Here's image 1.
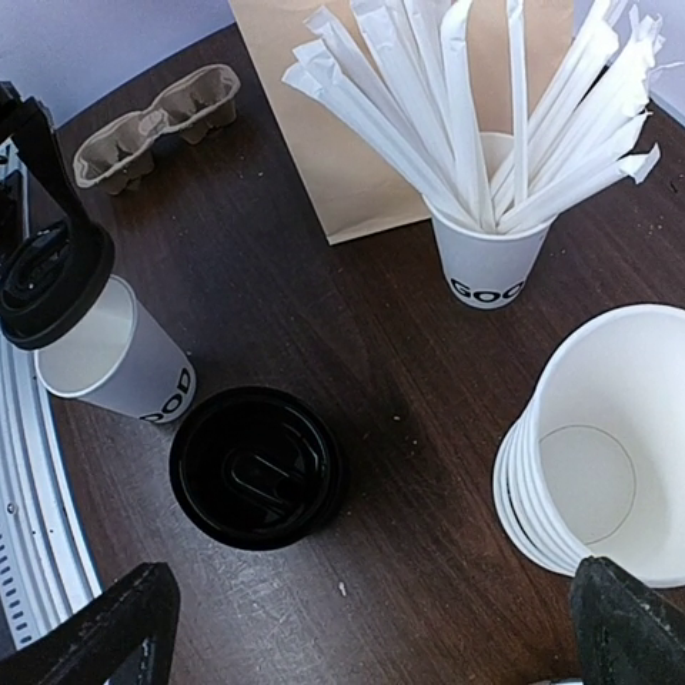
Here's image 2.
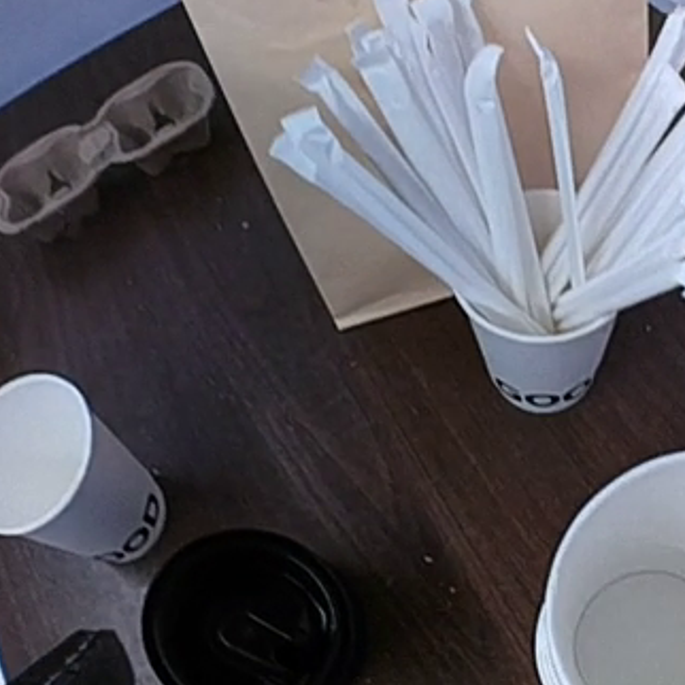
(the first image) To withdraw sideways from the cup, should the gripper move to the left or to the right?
Right

